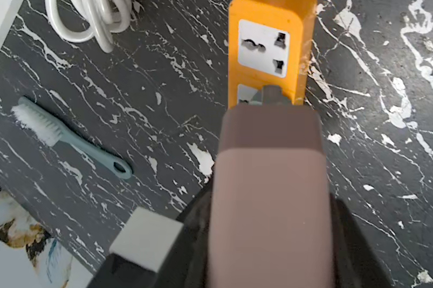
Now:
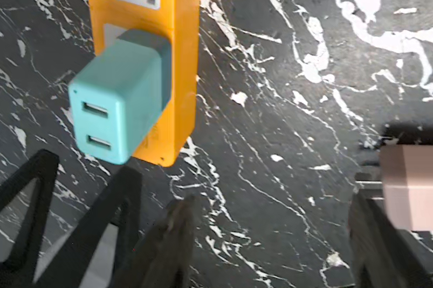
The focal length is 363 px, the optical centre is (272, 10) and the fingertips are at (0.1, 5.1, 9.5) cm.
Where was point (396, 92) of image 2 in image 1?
out of view
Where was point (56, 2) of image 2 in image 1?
[187, 65]
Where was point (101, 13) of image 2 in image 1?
[236, 77]
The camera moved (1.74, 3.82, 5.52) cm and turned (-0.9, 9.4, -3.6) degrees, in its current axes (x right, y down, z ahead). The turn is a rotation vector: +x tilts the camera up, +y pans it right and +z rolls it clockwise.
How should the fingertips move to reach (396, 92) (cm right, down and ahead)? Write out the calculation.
Match in image 1: out of view, so can't triangulate
Depth by eye ≈ 20.1 cm
Right of the camera ≈ 6.9 cm
Down from the camera ≈ 4.3 cm
From the fingertips = (right, down, depth) - fingertips = (6.9, 4.3, 20.1) - (0.1, 5.1, 9.5) = (6.8, -0.8, 10.6) cm
Between the fingers? no
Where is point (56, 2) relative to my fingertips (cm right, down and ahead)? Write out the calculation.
Match in image 1: (187, 65)
Lens distortion: small
Corrected for the turn = (187, 65) rotated by (0.9, -9.4, 3.6) degrees = (118, 54)
Parallax in x = 118 - 56 = 62 px
Pixels from centre = 118 - 272 = -154 px
Depth = (focal length × move right - pixels from centre × move ahead) / parallax = (363 × 1.74 - (-154) × 5.52) / 62 = (631.62 - (-850.08)) / 62 = 1481.7 / 62 = 23.9 cm
Right of the camera = (x - centre x) × depth / focal length = (56 - 272) × 23.9 / 363 = -14.2 cm
Down from the camera = (y - centre y) × depth / focal length = (2 - 10) × 23.9 / 363 = -0.5 cm
From the fingertips = (right, down, depth) - fingertips = (-14.2, -0.5, 23.9) - (0.1, 5.1, 9.5) = (-14.3, -5.6, 14.4) cm
Between the fingers? no
